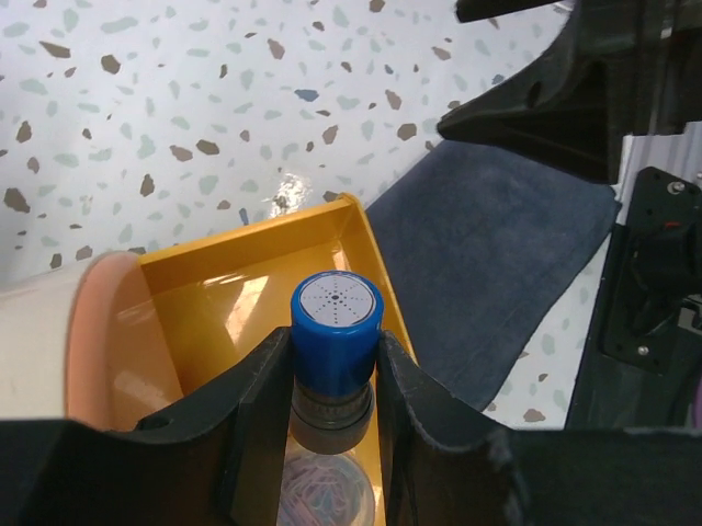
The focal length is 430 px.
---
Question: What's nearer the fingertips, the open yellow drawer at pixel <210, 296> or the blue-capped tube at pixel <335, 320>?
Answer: The closer one is the blue-capped tube.

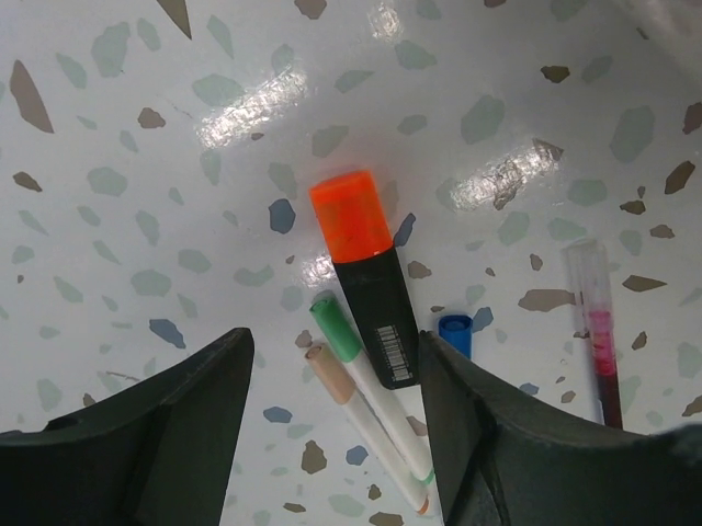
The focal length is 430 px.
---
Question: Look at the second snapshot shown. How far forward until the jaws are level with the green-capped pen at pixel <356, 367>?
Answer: About 2.1 centimetres, forward only.

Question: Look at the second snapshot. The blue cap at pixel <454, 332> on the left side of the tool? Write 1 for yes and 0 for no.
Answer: 0

